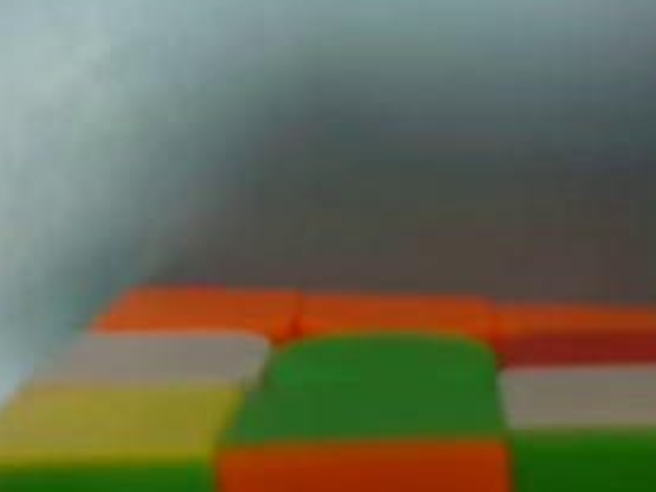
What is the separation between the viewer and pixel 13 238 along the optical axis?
150mm

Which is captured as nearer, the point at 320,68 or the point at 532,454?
the point at 532,454

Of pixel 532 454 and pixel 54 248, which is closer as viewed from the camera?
pixel 532 454

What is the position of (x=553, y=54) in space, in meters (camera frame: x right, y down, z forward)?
(0.021, -0.018, 0.137)

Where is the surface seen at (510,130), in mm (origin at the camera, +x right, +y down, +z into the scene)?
(18, -11, 141)

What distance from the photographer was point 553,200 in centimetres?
14.2

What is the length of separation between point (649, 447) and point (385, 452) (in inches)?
0.66

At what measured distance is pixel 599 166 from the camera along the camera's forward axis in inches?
5.52

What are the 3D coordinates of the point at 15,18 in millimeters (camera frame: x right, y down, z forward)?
(-30, -22, 143)

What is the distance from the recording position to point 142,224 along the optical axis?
5.89 inches

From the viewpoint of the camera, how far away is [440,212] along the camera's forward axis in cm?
14.6

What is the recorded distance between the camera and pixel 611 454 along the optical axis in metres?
0.09

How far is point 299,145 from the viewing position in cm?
14.7

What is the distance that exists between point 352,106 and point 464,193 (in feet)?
0.05

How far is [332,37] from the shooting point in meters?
0.14

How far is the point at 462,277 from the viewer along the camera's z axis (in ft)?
0.48
